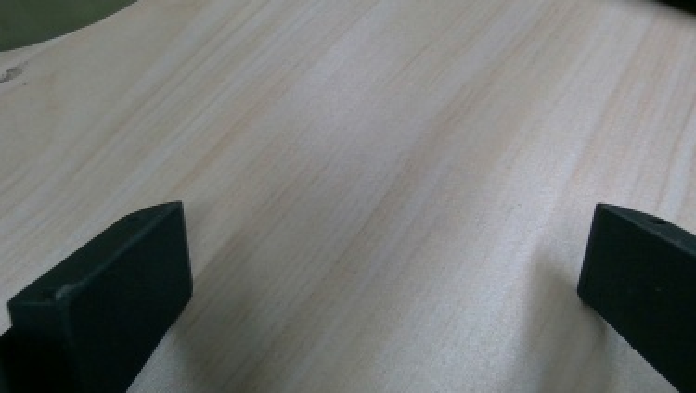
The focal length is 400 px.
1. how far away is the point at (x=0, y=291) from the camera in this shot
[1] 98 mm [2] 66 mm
1
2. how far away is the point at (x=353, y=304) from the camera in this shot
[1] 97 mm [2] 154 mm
1
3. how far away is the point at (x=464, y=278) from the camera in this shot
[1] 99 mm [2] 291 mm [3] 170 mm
1
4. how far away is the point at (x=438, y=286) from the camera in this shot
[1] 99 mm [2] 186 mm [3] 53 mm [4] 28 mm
1
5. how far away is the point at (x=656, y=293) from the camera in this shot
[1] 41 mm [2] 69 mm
2
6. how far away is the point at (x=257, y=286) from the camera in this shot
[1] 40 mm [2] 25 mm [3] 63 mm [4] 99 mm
4
